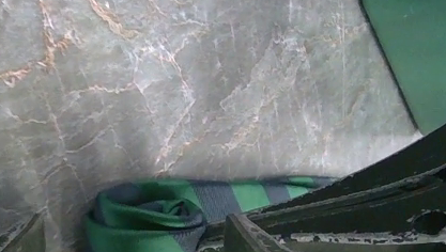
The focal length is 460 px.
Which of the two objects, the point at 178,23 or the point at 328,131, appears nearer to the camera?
the point at 178,23

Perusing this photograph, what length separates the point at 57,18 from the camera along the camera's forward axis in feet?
0.48

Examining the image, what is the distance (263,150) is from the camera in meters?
0.27

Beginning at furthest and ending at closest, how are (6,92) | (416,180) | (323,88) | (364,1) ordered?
(364,1) > (323,88) > (416,180) > (6,92)

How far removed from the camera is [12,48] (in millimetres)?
132

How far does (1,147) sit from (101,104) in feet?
0.14

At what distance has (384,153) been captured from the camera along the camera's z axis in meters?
0.46

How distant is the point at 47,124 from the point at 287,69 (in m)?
0.17

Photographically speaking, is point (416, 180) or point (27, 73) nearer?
point (27, 73)

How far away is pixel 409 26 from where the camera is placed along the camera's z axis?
1.224 feet

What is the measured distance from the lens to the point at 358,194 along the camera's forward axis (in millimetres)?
163

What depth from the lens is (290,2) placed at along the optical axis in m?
0.28

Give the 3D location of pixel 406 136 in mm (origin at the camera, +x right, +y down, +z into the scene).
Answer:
(187, 13, 527)

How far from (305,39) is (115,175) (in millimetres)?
172

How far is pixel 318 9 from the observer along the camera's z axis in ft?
1.02

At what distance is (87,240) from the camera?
0.503ft

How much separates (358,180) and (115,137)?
8.7 cm

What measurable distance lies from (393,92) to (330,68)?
0.515 ft

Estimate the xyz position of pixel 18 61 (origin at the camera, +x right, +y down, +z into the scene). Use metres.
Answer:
(-0.062, -0.020, 0.134)

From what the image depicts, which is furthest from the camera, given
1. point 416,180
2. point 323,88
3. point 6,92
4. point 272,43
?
point 323,88

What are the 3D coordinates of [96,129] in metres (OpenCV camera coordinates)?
(-0.046, 0.001, 0.162)

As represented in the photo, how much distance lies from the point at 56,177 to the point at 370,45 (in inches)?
12.40

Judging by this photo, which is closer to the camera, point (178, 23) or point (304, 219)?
point (304, 219)
